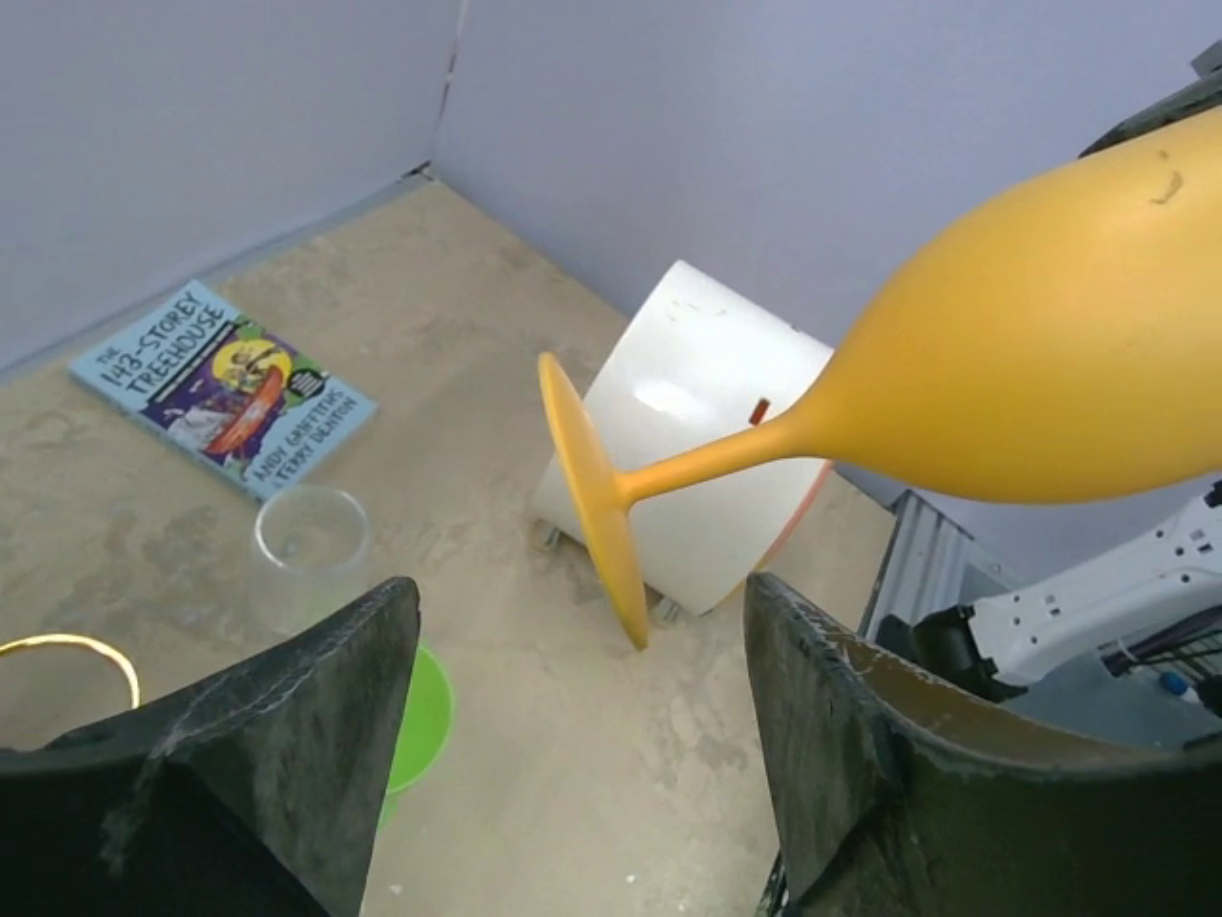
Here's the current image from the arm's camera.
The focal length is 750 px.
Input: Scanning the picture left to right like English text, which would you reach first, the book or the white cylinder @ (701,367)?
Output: The book.
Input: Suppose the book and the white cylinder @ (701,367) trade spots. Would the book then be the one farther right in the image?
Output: Yes.
